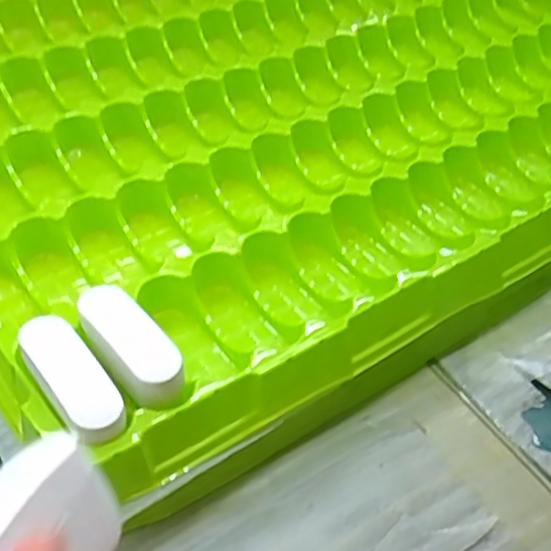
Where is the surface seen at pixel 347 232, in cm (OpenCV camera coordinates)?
(4.4, -2.4, 41.0)

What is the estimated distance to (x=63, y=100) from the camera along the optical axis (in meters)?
0.479

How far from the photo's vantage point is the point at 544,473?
1.098ft

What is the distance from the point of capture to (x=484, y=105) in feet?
1.713

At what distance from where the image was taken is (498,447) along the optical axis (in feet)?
1.138

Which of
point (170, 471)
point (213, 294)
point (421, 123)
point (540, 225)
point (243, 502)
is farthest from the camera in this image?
point (421, 123)

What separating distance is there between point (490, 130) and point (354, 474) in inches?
9.92

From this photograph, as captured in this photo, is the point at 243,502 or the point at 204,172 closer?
the point at 243,502

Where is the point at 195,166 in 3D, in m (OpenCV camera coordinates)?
(-0.047, -0.062, 0.411)

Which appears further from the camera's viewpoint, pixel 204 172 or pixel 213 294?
pixel 204 172

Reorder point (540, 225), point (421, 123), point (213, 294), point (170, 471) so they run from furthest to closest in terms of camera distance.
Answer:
point (421, 123), point (540, 225), point (213, 294), point (170, 471)

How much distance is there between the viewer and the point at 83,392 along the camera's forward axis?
26.4 centimetres

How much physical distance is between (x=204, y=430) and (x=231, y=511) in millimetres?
53

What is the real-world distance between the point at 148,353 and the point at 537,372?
0.756 feet

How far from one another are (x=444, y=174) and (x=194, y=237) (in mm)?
165

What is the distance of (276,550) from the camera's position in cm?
29.4

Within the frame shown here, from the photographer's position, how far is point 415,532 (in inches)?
11.91

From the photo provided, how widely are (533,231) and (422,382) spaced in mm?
111

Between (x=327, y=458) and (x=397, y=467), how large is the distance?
0.119ft

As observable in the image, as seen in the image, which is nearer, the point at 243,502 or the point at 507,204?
the point at 243,502

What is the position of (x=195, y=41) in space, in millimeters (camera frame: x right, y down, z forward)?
(-59, -172, 538)

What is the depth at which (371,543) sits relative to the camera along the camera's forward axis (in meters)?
0.298

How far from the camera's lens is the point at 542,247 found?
15.92 inches
